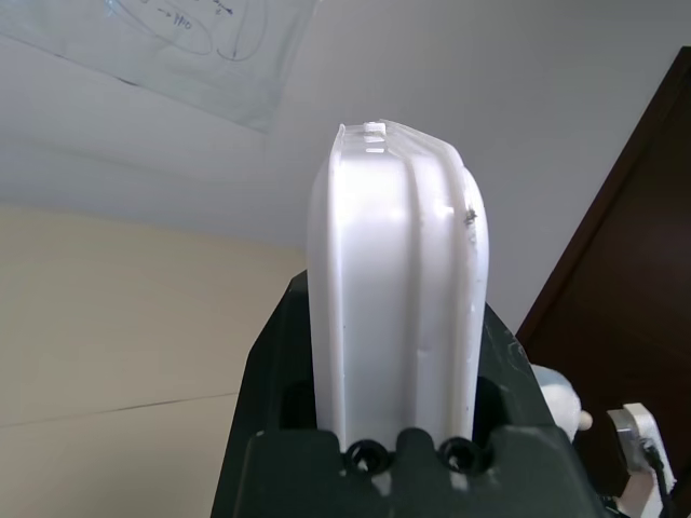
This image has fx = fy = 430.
What distance is the white pencil case at pixel [395, 247] from the camera at?
Answer:
approximately 2.8 in
Give me the depth of the point at [526, 469].
Answer:
approximately 2.5 in
Camera distance of the point at [424, 490]?
Answer:
approximately 2.3 in
Could you estimate how far the point at [336, 298] is from the camera?
Answer:
approximately 2.8 in
